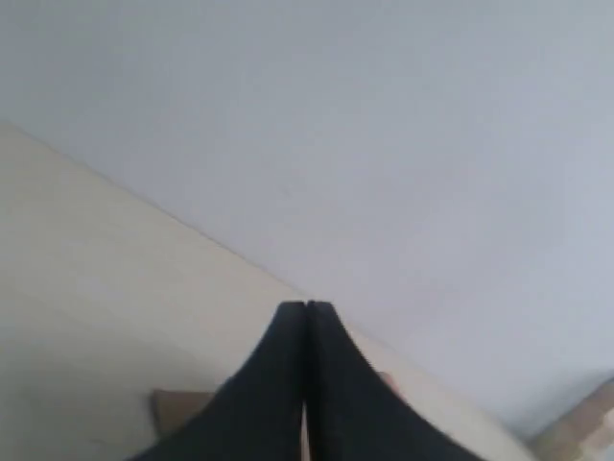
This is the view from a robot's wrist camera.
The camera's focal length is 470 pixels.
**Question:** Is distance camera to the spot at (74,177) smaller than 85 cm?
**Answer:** yes

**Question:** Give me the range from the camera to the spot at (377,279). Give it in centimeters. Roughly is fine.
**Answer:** about 76 cm

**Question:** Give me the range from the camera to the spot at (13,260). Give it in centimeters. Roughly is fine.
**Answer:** about 42 cm

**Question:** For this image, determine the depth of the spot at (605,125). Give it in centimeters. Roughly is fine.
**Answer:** about 66 cm

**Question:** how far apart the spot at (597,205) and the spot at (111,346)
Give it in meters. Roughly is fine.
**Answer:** about 0.69 m

